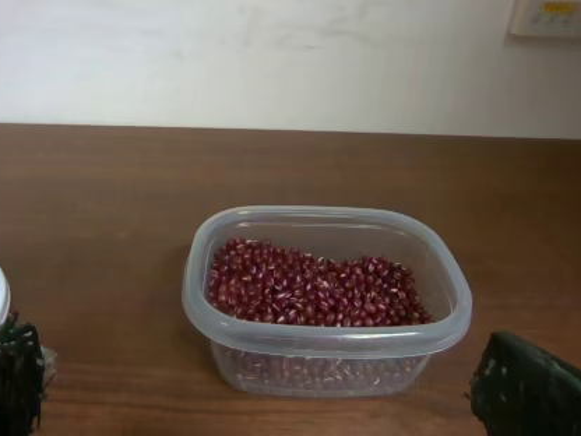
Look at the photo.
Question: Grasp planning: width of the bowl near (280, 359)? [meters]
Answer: 0.155 m

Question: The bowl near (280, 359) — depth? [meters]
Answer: 0.243 m

